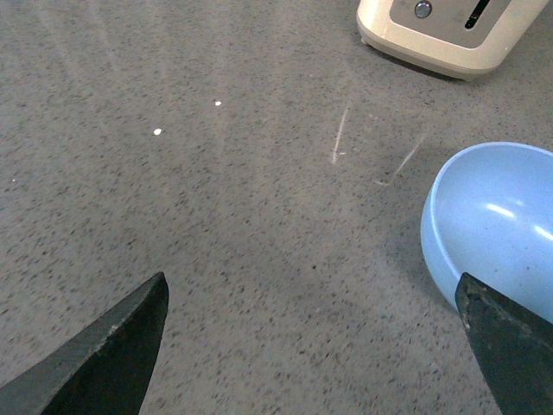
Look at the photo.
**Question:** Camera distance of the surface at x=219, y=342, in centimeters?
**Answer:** Around 20.2 centimetres

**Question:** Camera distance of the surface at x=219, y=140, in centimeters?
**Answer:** Around 28.4 centimetres

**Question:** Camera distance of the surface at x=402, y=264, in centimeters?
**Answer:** Around 23.8 centimetres

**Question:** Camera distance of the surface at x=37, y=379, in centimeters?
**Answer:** Around 6.1 centimetres

